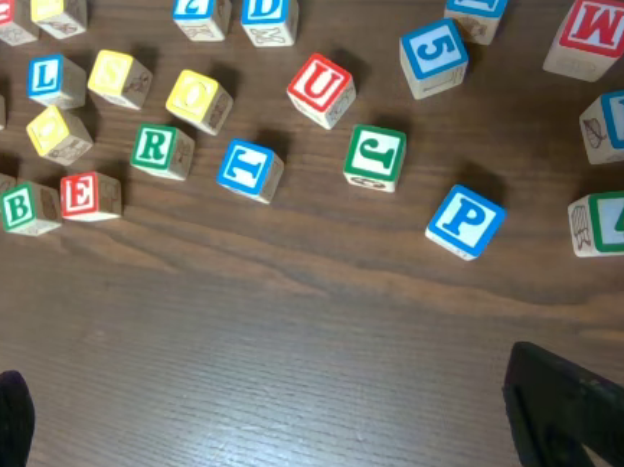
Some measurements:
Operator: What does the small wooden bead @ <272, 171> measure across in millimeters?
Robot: I don't see a small wooden bead.
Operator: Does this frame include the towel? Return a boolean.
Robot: false
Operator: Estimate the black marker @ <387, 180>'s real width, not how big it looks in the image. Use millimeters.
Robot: No black marker in view, so I can't say.
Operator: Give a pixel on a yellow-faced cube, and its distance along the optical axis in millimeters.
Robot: <199, 98>, 308 mm
